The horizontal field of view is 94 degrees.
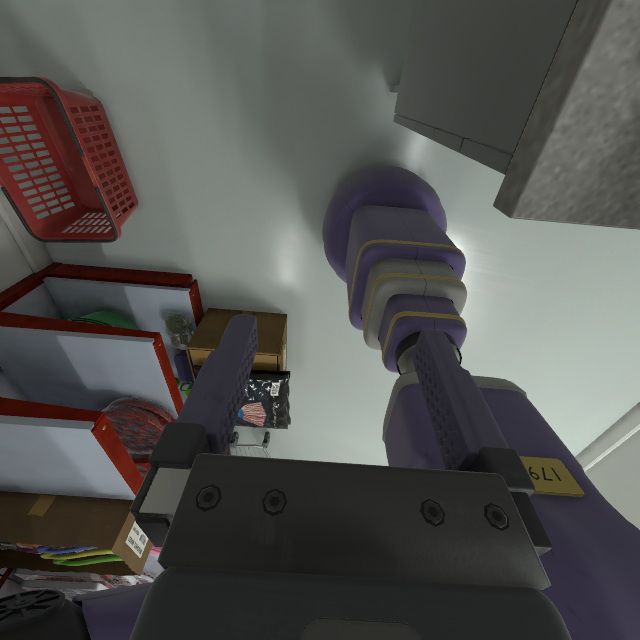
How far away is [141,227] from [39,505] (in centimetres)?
100.9

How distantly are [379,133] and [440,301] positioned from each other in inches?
26.94

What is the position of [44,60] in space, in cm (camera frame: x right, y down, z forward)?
(-82.7, -77.9, 89.5)

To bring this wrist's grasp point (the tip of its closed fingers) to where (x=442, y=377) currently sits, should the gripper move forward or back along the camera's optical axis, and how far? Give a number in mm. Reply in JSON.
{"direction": "back", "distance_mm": 26}

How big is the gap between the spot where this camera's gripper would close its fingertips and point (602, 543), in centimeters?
32.1

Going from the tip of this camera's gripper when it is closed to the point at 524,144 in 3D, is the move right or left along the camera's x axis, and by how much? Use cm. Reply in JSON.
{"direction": "right", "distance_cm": 17.8}

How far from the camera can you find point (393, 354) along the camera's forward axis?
60.1 cm

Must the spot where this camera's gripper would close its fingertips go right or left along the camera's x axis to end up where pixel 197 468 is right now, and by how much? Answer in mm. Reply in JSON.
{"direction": "left", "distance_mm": 33}

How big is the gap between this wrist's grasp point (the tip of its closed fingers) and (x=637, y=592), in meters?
0.32

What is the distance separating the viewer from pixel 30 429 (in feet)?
2.42

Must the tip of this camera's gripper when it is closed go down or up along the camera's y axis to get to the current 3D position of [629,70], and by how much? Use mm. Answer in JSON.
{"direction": "up", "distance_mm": 189}

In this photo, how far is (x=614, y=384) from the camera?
5.511 ft

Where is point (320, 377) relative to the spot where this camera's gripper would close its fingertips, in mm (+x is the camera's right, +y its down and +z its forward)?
(-5, 324, 1585)

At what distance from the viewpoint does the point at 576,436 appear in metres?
2.00

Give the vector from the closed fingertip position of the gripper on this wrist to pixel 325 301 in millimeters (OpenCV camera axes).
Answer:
(18, -94, 1264)

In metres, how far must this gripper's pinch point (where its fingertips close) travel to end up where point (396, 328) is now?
0.46

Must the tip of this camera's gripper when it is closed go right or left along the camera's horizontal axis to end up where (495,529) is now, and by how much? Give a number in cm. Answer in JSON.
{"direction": "right", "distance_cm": 2.7}

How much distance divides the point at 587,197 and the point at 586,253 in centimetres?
127.5

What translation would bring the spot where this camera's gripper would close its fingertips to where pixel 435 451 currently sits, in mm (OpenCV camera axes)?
(122, 140, 204)

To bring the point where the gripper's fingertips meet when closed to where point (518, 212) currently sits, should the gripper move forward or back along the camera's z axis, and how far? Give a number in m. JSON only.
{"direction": "forward", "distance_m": 0.151}
